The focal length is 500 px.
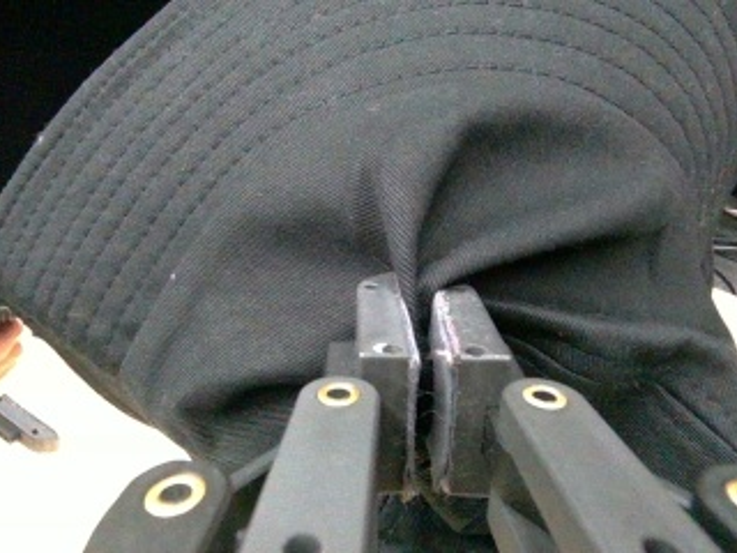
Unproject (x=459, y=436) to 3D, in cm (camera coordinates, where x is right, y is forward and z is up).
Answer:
(1.5, 8.2, -2.6)

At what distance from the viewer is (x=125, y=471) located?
0.343 metres

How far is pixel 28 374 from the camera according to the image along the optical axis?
426 mm

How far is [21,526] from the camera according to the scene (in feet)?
1.035

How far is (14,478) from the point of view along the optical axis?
345 millimetres

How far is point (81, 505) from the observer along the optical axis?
1.064ft

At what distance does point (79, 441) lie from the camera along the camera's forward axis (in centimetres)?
36.7

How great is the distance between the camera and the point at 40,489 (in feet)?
1.105

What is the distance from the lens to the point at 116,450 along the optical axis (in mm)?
357

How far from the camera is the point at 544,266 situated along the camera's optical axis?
0.341 feet
